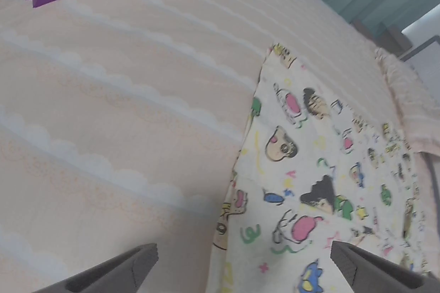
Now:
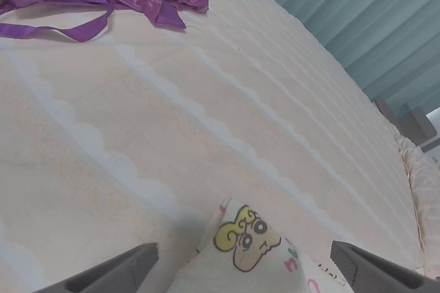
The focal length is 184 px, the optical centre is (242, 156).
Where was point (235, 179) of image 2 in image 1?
[268, 42]
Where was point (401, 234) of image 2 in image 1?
[378, 103]
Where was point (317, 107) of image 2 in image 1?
[299, 20]
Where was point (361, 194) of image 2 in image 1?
[337, 67]
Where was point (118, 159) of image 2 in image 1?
[224, 31]
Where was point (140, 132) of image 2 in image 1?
[226, 23]
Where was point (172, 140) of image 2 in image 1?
[239, 27]
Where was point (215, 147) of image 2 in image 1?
[256, 31]
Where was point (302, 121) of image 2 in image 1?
[291, 26]
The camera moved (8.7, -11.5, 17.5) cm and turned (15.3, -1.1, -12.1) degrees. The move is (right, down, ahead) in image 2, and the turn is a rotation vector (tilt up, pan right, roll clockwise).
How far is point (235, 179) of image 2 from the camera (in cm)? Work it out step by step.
Same point in image 1: (268, 42)
Lens distortion: too large to triangulate
Depth ≈ 14.3 cm
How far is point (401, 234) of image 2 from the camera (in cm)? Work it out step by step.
Same point in image 1: (378, 103)
Lens distortion: too large to triangulate
Depth ≈ 31.4 cm
